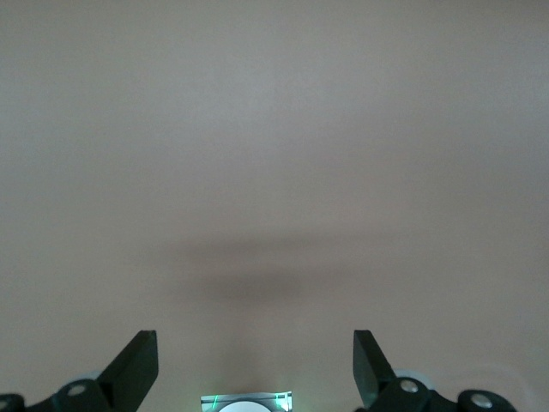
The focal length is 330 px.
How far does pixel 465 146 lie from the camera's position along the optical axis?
633 millimetres

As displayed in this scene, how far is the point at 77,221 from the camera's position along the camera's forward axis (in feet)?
2.073

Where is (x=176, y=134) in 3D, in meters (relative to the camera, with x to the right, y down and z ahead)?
(-0.186, -0.139, 0.612)

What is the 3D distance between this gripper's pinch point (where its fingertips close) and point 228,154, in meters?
0.492

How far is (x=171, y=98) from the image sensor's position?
60.1 centimetres

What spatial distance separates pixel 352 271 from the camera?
66.6 cm

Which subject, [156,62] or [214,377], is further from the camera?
[214,377]

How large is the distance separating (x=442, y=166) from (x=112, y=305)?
2.310ft

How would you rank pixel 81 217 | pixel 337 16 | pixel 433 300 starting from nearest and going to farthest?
pixel 337 16 < pixel 81 217 < pixel 433 300

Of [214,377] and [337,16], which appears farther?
[214,377]

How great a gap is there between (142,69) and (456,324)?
798mm

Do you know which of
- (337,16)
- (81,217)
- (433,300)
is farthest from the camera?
(433,300)

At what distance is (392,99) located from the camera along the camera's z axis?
61.5 centimetres

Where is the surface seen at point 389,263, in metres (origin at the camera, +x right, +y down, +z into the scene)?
(0.225, 0.109, 0.666)

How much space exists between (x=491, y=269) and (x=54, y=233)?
0.871 meters

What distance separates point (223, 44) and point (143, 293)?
0.496 m

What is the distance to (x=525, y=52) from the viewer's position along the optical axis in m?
0.608

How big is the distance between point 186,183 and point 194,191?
21mm

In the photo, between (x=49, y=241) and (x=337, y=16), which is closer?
(x=337, y=16)

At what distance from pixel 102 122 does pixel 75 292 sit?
1.107ft

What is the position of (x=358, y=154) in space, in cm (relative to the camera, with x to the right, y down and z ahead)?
(15.5, -10.5, 62.9)

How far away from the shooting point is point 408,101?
0.616m

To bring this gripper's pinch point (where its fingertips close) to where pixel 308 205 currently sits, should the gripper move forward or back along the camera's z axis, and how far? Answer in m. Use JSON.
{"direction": "forward", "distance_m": 0.477}

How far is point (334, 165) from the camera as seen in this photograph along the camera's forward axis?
0.631 m

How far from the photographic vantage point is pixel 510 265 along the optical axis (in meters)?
0.676

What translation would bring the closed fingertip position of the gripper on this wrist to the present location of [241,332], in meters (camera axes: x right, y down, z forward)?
(-0.063, 0.189, 0.516)

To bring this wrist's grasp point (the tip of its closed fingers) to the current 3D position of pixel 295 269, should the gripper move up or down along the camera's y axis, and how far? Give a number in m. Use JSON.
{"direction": "down", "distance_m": 0.055}
